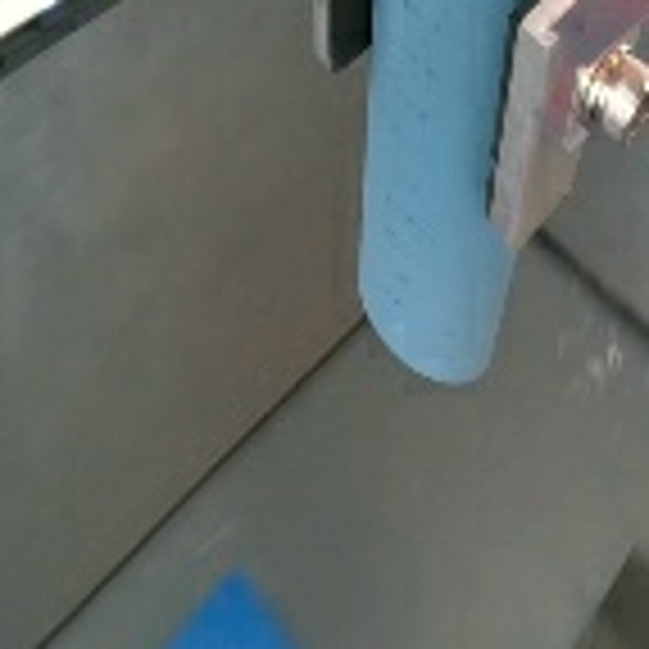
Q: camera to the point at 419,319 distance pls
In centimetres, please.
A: I'd estimate 17.7 centimeters.
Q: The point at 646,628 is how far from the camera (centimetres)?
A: Its depth is about 37.9 centimeters.
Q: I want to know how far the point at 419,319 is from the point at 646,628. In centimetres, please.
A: Best guess: 28.2 centimeters.
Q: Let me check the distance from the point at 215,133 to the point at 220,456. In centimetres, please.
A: Estimated: 15.0 centimeters.
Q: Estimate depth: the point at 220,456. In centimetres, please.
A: I'd estimate 45.7 centimeters.
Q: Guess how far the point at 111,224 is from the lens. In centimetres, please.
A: Maybe 41.7 centimeters.
